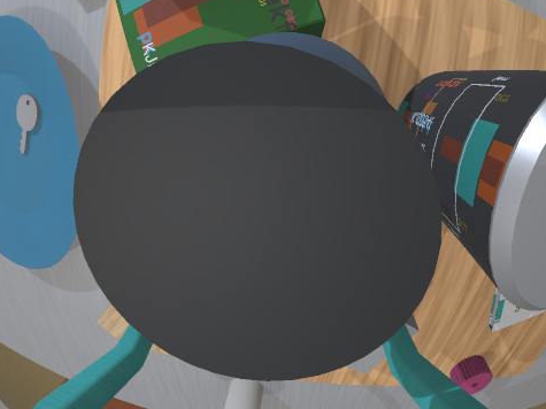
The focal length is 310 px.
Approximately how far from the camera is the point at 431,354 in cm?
21.7

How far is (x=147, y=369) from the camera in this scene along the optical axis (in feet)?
0.877

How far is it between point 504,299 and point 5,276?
0.485 meters

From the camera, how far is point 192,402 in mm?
282

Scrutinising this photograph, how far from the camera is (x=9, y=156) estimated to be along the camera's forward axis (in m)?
0.187

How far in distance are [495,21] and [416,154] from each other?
186 mm

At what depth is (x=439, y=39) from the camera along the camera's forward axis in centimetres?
13.3

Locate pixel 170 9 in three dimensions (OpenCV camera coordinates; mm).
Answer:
(-36, -66, 88)

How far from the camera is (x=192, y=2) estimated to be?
87 mm

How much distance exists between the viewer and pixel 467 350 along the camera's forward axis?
21.4 centimetres

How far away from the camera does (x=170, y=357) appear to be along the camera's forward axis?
25.3 cm

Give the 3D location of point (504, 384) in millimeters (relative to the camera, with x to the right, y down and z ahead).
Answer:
(254, 208, 238)
